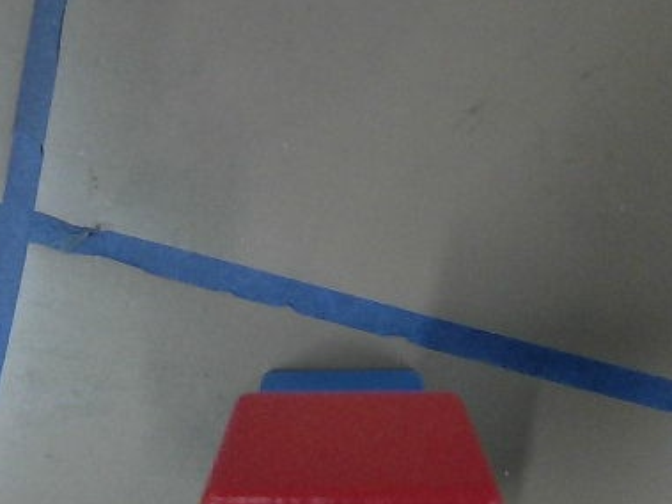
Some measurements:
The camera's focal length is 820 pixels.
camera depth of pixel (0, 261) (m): 0.248
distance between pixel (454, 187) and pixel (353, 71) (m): 0.044
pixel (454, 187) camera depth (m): 0.244
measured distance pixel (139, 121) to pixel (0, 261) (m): 0.062
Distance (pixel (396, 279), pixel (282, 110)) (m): 0.060
